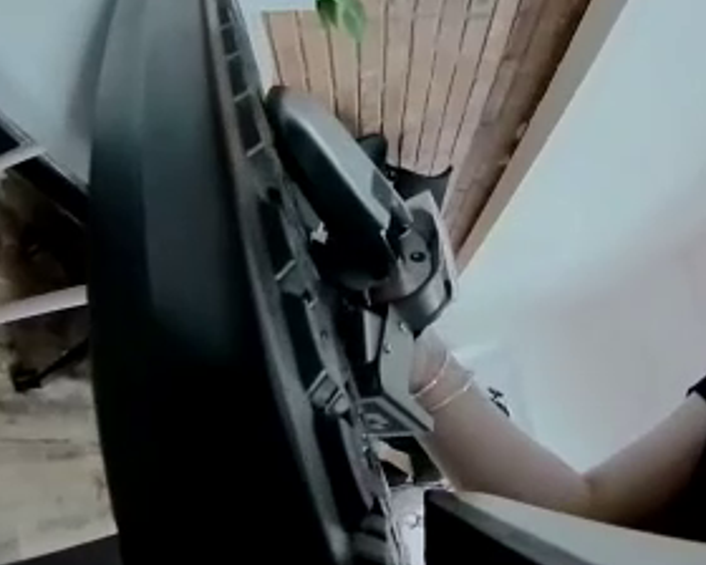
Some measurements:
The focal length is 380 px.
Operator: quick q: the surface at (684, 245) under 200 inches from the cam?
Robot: yes
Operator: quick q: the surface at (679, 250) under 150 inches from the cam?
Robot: yes
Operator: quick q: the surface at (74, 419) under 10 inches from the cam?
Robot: no
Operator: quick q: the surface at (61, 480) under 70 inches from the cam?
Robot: yes
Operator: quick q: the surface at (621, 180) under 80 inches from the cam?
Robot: yes
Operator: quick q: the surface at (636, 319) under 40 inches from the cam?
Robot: no
